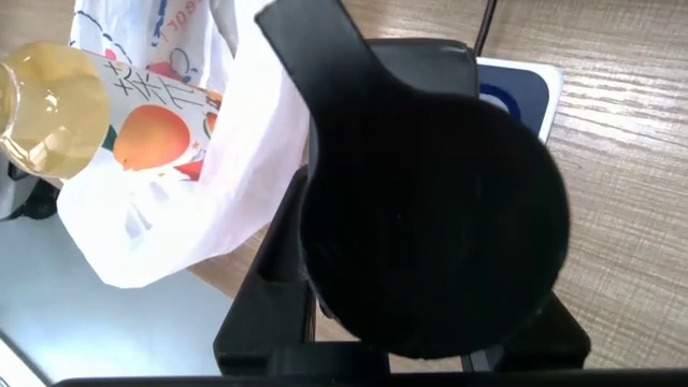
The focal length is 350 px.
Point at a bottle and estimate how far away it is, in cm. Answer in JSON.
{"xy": [97, 113], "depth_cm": 17.3}
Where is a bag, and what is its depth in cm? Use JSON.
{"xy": [146, 225], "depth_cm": 26.3}
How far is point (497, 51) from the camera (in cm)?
20.2
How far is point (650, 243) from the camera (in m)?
0.167
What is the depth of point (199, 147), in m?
0.223
